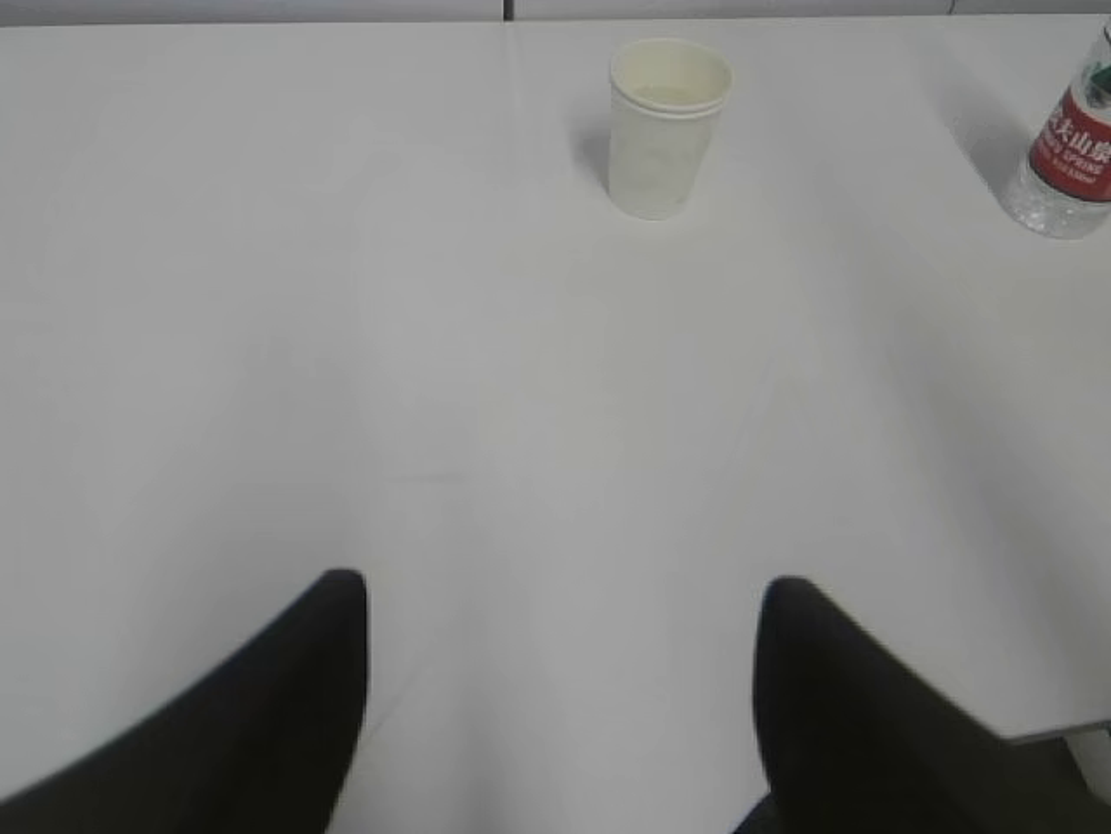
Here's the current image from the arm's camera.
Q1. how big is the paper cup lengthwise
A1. 104 millimeters.

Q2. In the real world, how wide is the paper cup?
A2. Looks like 58 millimeters.

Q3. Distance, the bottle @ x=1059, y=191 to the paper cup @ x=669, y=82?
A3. I'd say 246 millimeters.

